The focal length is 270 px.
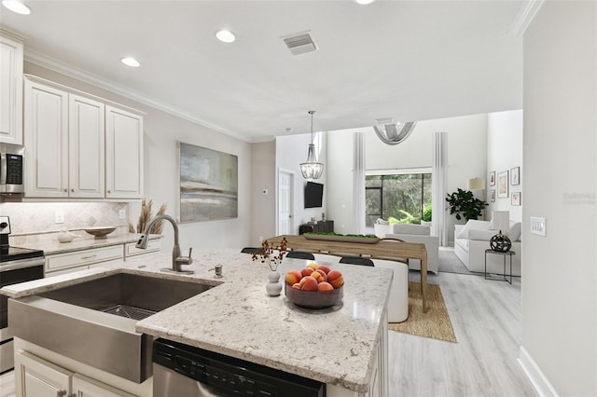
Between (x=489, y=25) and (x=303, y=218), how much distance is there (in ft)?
19.6

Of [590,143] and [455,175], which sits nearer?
[590,143]

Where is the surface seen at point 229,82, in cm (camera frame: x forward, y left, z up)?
(314, 80, 135)

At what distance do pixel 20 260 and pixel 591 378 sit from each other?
3.53 metres

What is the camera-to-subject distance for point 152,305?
5.23 feet

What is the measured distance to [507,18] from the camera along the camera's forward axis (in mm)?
2027

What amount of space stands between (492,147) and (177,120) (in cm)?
795

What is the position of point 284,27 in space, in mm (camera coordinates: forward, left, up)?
(2154, 108, 1366)

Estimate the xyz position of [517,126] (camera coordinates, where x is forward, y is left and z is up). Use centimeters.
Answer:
(583, -472, 156)

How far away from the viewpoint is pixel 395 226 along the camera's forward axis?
534cm

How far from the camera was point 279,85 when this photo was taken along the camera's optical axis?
3221mm

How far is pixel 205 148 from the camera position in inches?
184

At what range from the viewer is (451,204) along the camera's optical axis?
786cm

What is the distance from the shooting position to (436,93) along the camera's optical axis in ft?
11.2

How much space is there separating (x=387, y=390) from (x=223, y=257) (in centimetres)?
128

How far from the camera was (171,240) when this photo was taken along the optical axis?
410cm

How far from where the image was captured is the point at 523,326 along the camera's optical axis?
2078mm

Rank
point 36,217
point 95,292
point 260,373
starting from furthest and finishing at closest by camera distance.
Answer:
point 36,217 → point 95,292 → point 260,373

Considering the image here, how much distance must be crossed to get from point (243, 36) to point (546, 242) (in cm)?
266

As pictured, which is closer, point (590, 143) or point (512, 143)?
point (590, 143)

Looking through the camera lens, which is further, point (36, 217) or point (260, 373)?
point (36, 217)

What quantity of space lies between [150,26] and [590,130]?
2.91 metres

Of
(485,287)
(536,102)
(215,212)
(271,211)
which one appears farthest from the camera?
(271,211)
